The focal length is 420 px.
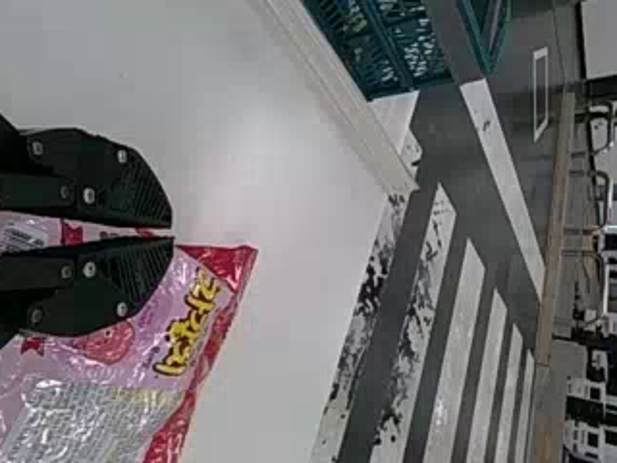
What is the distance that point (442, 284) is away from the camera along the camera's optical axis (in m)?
2.852

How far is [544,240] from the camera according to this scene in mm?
5922

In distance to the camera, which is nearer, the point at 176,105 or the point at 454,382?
the point at 176,105

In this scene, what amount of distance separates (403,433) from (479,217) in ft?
6.201

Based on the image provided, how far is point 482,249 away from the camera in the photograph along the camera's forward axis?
357.4 centimetres

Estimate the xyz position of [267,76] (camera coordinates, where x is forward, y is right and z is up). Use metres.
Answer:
(0.407, -0.041, 0.152)

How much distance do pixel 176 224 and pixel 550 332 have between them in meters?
6.432

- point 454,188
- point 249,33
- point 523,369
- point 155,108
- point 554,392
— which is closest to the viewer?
point 155,108

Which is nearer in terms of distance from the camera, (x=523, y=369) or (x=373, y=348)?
(x=373, y=348)

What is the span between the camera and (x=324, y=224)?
0.487 m

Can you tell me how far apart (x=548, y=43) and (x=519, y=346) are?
172.09 inches

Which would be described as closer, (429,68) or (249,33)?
(249,33)

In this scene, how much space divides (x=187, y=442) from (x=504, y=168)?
171.75 inches

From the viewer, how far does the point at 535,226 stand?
542.3 centimetres

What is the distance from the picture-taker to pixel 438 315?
279.6 cm

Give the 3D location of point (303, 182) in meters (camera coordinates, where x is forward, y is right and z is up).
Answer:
(0.455, -0.006, 0.053)

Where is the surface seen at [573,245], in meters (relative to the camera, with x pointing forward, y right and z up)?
(6.387, 4.033, -0.220)

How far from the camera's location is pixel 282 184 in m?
0.427

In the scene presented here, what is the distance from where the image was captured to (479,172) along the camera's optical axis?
347.6cm

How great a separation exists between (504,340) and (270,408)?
439.4 centimetres

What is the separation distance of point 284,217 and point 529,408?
602.0 centimetres

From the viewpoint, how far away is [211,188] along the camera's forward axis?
356 millimetres

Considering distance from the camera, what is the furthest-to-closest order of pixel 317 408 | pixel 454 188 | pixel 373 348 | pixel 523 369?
1. pixel 523 369
2. pixel 454 188
3. pixel 373 348
4. pixel 317 408
